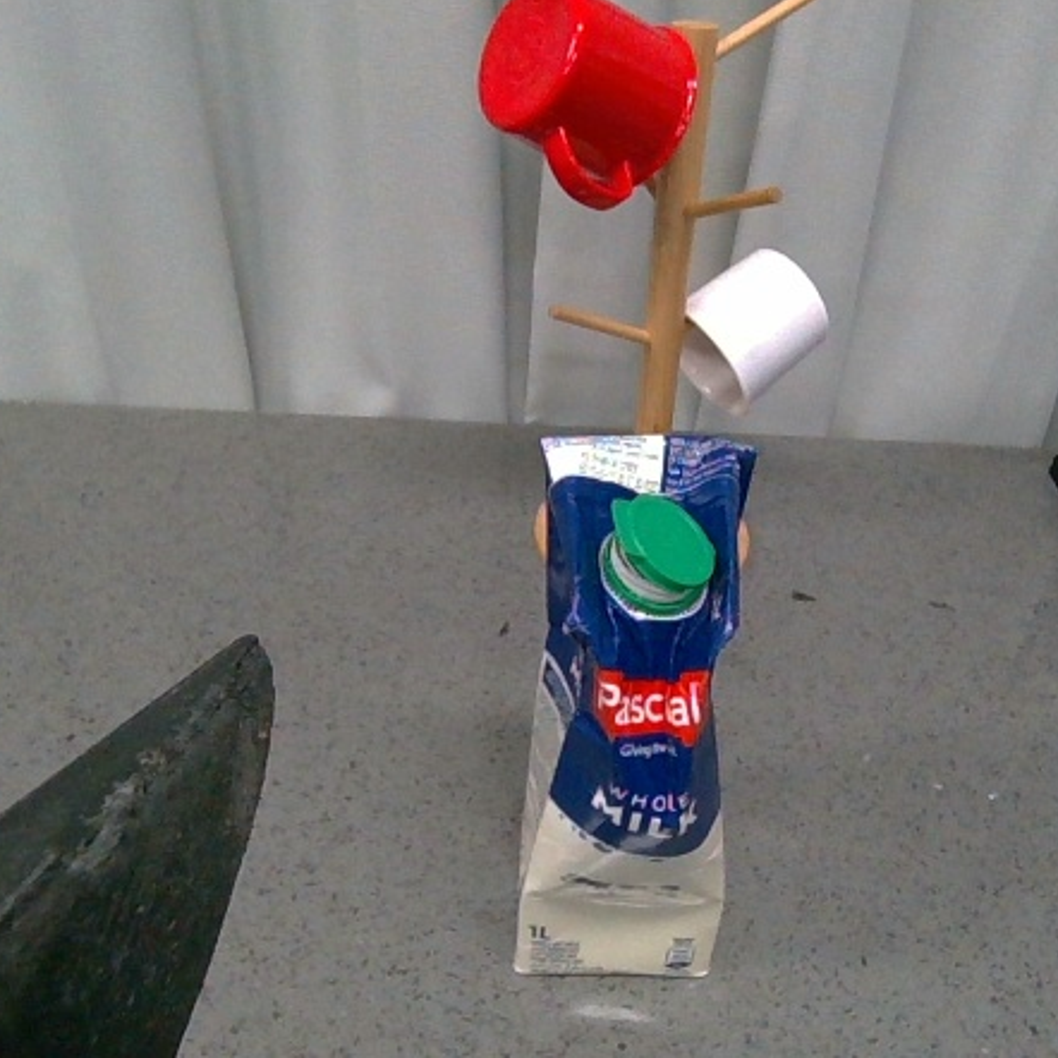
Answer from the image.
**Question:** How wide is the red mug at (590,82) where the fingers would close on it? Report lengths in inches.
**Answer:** Around 4 in, I'd say.

